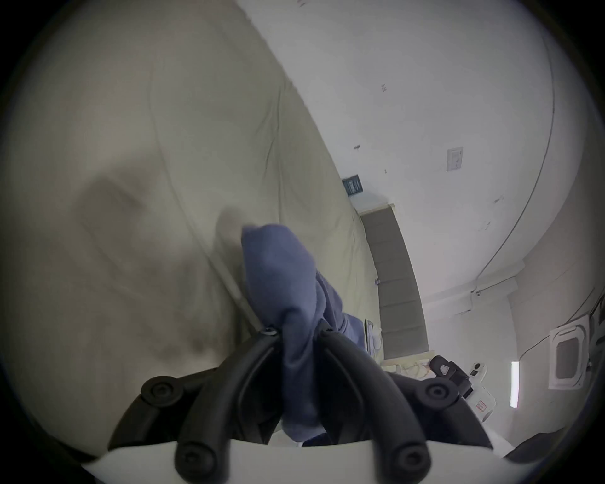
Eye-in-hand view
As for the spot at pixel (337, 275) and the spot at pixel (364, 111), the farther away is the spot at pixel (364, 111).
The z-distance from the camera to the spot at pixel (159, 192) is 87 mm.
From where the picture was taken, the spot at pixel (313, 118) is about 899 mm away.
